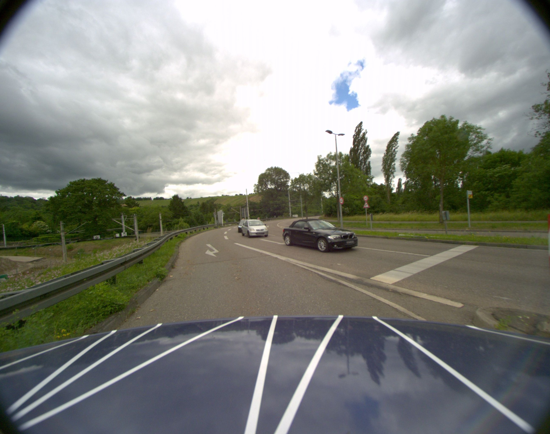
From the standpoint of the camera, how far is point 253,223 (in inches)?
723

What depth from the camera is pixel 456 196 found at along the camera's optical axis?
3900 cm

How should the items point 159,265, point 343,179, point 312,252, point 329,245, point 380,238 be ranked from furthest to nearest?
point 343,179, point 380,238, point 312,252, point 329,245, point 159,265

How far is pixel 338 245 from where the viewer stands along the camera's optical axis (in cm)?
815

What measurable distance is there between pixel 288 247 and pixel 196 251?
5052 mm

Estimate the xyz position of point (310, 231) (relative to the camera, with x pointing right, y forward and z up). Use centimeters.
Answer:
(179, 1014, -65)

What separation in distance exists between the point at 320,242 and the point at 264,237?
9.00 meters

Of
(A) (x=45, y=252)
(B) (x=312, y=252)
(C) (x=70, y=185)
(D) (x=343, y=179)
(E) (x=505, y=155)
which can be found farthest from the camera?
(C) (x=70, y=185)

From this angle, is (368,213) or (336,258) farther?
(368,213)

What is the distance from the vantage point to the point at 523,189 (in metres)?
19.9

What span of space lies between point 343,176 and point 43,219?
372 ft

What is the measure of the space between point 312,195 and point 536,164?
24768mm

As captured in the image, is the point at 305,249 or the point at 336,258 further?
the point at 305,249

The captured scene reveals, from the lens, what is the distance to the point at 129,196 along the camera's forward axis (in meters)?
67.6

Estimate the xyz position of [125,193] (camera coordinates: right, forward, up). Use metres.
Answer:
(-52.56, 67.54, 9.11)

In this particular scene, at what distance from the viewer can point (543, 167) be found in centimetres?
1855

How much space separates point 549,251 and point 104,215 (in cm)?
8127

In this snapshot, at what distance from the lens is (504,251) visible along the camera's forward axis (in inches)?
293

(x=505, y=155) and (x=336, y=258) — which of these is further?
(x=505, y=155)

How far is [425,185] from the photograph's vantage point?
39.6 meters

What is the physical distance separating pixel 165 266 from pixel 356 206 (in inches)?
1529

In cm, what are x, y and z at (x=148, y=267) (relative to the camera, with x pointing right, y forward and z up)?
(-433, 657, -164)

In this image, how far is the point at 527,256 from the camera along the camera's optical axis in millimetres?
6655
